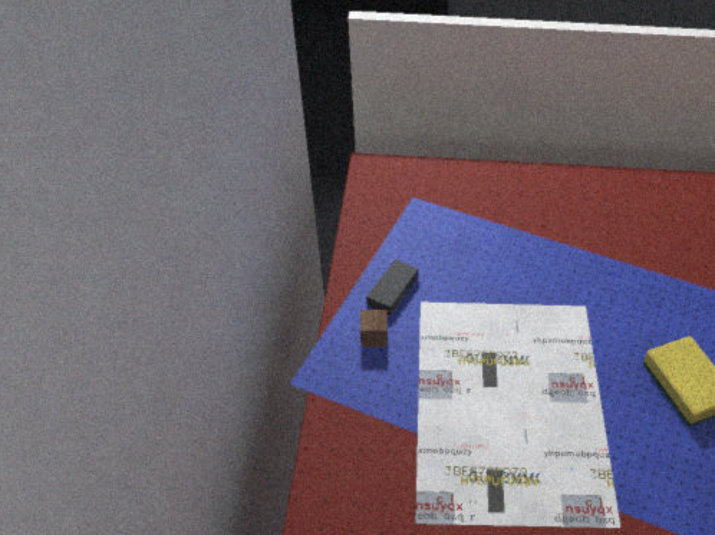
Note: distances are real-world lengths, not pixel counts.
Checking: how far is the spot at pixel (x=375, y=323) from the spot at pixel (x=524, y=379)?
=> Around 18.8 cm
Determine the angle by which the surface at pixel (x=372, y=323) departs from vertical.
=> Around 88°
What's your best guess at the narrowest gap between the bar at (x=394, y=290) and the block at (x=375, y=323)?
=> Around 1.6 cm
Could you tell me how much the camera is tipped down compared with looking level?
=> Around 47°
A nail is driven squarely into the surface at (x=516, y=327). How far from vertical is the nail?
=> Around 0°
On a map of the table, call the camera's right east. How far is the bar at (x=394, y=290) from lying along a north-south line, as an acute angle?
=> Around 34°
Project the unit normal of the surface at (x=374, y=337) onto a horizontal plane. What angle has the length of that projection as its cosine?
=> Around 1°
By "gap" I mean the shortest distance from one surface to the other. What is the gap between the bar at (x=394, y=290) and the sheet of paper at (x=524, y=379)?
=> Around 2.2 cm
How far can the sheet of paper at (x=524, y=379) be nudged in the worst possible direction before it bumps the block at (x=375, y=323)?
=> Around 3.9 cm
